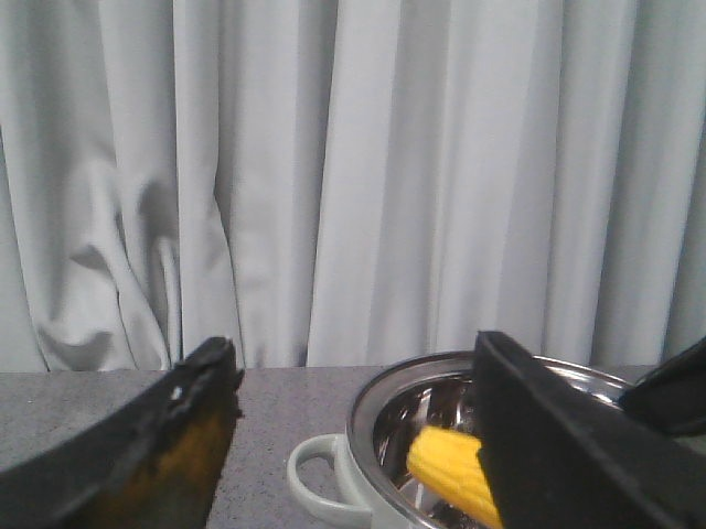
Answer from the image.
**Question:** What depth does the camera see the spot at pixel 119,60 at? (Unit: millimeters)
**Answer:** 634

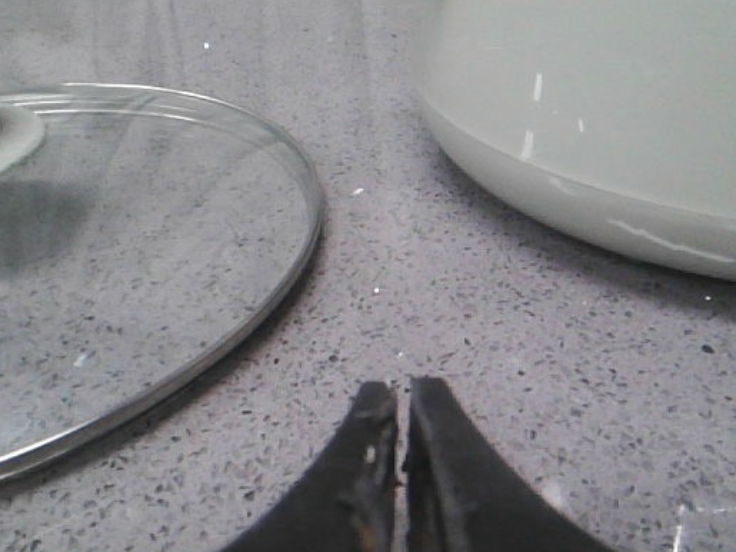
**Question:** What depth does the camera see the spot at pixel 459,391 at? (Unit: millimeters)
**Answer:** 187

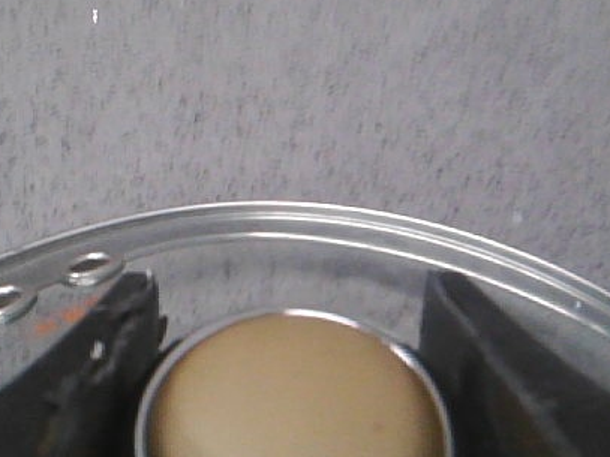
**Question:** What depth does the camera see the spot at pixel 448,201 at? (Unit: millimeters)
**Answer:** 292

